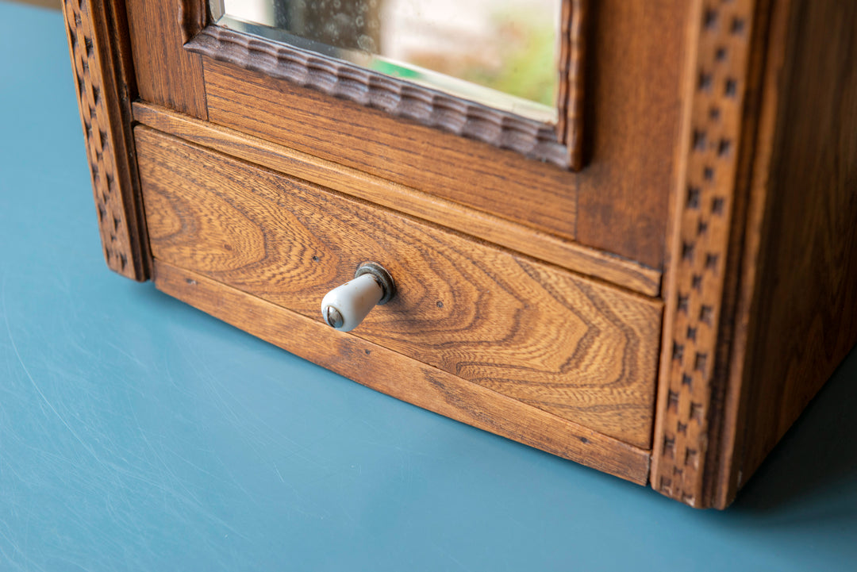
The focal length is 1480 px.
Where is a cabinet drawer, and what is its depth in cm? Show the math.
Pixel: (430, 272)
Opposite edges: (139, 170), (653, 384)
Size in the image = sqrt((653 - 139)^2 + (384 - 170)^2) = 557 px
Physical size: about 20.0 cm
Depth = focal length * physical size / size in the image = 1480 * 20.0 / 557 = 53.1 cm
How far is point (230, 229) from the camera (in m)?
0.577
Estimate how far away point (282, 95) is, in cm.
53.3
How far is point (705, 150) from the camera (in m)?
0.442
